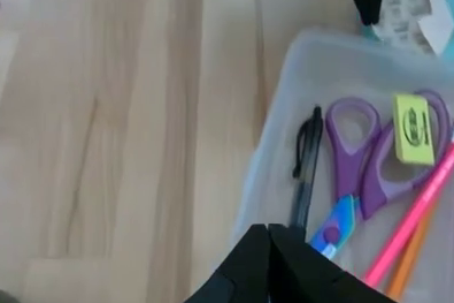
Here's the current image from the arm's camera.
If I tell someone standing where the camera is to look left of the black pen @ (306, 179) to find the orange pencil @ (409, 252), is that correct advice?
no
For someone behind the camera facing the same way, is the black pen @ (306, 179) on their right-hand side?
yes
